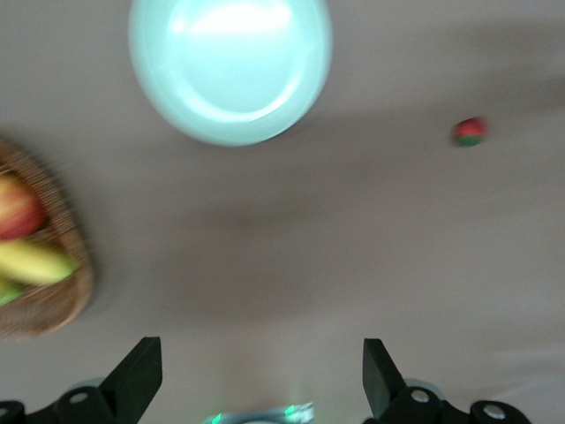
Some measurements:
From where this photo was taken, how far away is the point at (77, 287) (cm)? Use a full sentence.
The range from the camera to the point at (77, 287) is 44.8 cm.
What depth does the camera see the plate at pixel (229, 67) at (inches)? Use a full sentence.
Seen from the camera, the plate at pixel (229, 67) lies at a depth of 14.9 in.
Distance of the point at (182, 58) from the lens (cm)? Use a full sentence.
Measured from the camera, the point at (182, 58) is 36.8 cm away.
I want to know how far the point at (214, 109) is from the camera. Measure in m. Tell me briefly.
The point at (214, 109) sits 0.391 m from the camera.
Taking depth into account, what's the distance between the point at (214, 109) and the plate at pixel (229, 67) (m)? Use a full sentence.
The actual distance between the point at (214, 109) and the plate at pixel (229, 67) is close to 0.049 m.
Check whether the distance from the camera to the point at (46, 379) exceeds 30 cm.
Yes
